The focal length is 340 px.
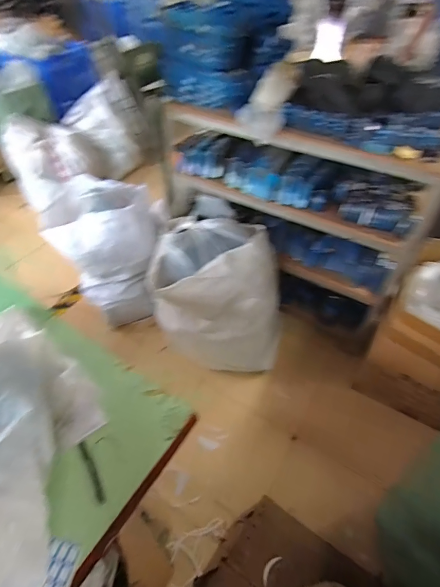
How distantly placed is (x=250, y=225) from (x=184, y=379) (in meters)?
0.840

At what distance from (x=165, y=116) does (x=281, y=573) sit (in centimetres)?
176.6

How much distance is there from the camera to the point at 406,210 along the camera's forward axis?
1.256m

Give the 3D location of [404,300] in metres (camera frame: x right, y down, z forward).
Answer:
(0.721, 0.029, 1.333)

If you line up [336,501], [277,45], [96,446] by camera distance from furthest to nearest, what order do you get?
[336,501]
[277,45]
[96,446]

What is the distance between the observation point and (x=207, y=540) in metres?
1.227

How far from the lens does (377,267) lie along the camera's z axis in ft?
4.731

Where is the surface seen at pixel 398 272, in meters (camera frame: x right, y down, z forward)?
(0.711, -0.083, 1.355)

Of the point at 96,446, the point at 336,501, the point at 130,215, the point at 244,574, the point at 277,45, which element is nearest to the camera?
the point at 96,446

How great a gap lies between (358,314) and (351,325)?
0.064m

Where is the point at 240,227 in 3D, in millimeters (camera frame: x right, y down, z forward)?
(105, -330, 1715)

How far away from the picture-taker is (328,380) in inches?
66.96

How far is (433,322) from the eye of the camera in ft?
3.910

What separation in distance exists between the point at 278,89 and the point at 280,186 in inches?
13.59

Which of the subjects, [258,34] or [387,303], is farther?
[387,303]

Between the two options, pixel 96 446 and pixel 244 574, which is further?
pixel 244 574

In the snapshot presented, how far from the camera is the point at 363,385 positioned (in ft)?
5.342

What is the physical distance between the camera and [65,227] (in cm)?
161.8

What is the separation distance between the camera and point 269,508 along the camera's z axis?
1.184 m

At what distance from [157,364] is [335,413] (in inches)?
36.19

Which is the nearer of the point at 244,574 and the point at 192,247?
the point at 244,574

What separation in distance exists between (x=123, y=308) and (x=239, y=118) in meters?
1.104

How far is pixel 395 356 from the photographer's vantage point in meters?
1.423
